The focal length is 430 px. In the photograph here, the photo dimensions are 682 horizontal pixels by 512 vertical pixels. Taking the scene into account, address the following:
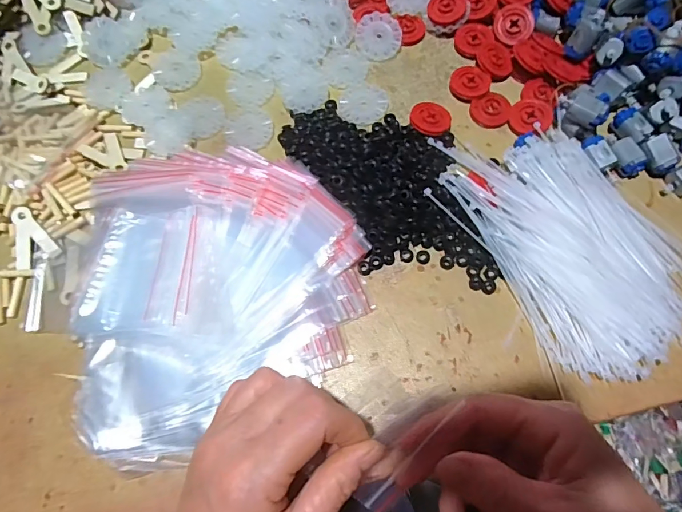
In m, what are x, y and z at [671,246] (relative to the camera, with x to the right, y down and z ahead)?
(0.234, -0.006, 0.300)

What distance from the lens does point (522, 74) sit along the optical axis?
0.355 metres

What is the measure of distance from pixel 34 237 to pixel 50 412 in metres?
0.126

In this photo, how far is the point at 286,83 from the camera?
0.359 m

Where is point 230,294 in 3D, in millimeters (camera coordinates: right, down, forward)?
(-76, 26, 296)

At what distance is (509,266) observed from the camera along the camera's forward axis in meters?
0.295

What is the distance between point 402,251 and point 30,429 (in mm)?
274

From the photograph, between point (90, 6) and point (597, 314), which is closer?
point (597, 314)

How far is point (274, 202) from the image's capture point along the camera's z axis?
0.313 meters

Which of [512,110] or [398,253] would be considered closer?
[398,253]

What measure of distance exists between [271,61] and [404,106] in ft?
0.387

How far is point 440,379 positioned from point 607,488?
0.108 meters

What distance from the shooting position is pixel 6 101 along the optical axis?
0.365 m

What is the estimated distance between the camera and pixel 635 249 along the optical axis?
29.6cm

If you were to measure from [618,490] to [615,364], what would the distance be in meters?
0.100

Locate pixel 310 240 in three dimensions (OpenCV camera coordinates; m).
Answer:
(-0.021, -0.011, 0.304)

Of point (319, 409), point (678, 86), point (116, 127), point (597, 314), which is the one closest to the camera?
point (319, 409)

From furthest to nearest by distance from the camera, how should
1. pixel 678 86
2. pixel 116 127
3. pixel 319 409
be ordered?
pixel 116 127
pixel 678 86
pixel 319 409

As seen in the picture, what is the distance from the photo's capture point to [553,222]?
299mm

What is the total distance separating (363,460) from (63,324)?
0.748 ft

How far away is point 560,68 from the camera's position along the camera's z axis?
0.345 meters

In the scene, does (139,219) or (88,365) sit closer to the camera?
(88,365)

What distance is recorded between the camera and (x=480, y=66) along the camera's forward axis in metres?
0.354
